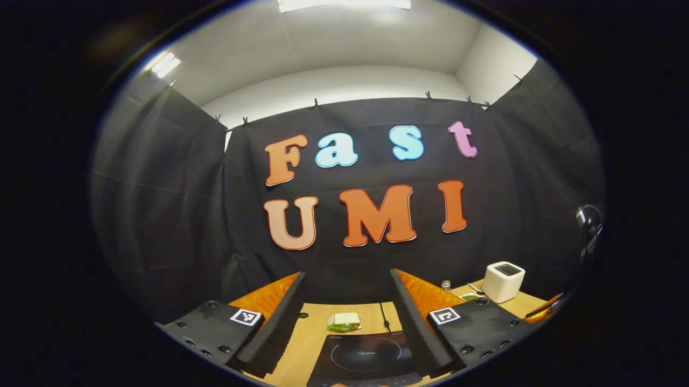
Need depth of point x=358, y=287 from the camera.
0.722 m

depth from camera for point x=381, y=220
0.722 m

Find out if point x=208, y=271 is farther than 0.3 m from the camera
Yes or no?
yes

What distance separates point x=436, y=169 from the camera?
0.708 m

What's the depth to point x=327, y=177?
0.786 m

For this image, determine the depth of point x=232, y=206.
0.803 m

